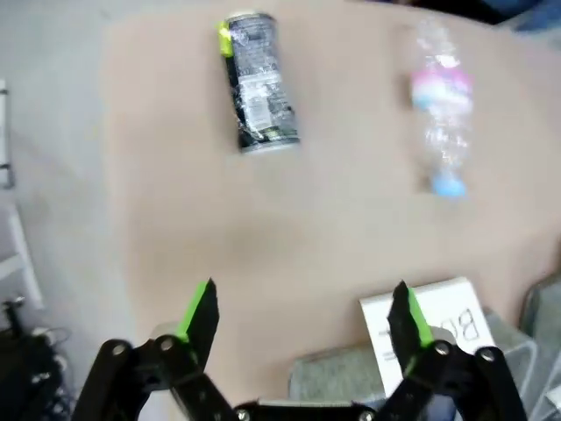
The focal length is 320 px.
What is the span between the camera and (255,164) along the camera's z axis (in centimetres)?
26.6

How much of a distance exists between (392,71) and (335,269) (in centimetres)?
19.8

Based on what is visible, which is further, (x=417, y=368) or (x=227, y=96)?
(x=227, y=96)

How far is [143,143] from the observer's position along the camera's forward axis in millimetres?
258

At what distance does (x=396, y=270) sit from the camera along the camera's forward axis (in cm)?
29.4

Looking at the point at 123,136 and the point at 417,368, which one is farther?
the point at 123,136

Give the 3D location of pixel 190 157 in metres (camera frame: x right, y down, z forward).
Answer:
(-0.083, -0.060, 0.261)

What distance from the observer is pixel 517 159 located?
300 millimetres

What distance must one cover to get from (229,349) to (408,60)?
1.095 ft

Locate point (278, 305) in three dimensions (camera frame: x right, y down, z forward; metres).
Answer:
(-0.008, 0.072, 0.284)

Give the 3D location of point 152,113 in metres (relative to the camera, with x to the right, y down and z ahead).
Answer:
(-0.120, -0.102, 0.255)

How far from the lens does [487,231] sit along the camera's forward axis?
1.002 ft

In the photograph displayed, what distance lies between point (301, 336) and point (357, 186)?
15.0cm

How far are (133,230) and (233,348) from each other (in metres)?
0.15

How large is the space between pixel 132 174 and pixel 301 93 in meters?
0.17

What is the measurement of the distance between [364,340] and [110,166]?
0.30 m

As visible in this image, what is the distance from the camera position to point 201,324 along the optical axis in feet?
0.40

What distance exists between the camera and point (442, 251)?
0.977 ft

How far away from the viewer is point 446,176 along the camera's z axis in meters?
0.28

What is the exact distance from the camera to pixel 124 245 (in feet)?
0.88

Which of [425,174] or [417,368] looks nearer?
[417,368]
